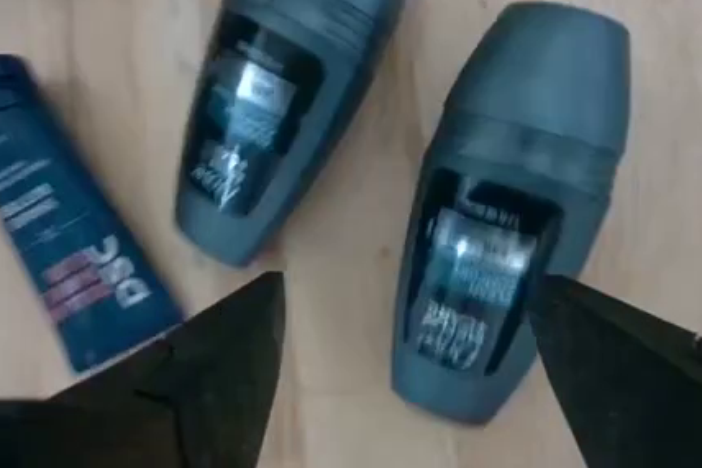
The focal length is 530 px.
Across the image, toward the black oval roll-on deodorant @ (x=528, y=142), which way does the dark tube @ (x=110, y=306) need to go? Left or right?
[A] left
[B] right
B
Would a 0.9 inches gap between the fingers be too small for the black oval roll-on deodorant?
[A] Yes
[B] No
A
Depth check: is the dark tube closer to or farther from the camera than the black oval roll-on deodorant is? Pick closer or farther.
[A] closer
[B] farther
B
For the black oval roll-on deodorant to reach the dark tube, which vertical direction in the image does it need to move?
[A] up
[B] down
B
